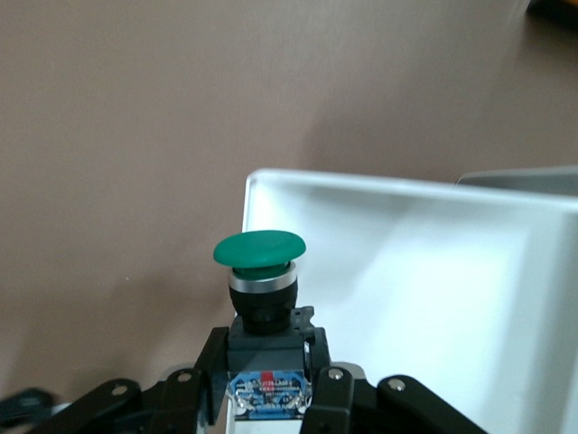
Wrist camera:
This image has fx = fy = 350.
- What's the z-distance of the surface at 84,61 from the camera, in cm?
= 27.9
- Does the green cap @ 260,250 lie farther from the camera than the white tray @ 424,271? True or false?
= False
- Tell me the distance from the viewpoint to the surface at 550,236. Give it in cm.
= 23.0
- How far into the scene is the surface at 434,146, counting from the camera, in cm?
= 28.4
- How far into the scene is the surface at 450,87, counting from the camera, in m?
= 0.279
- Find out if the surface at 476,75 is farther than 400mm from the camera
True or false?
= False
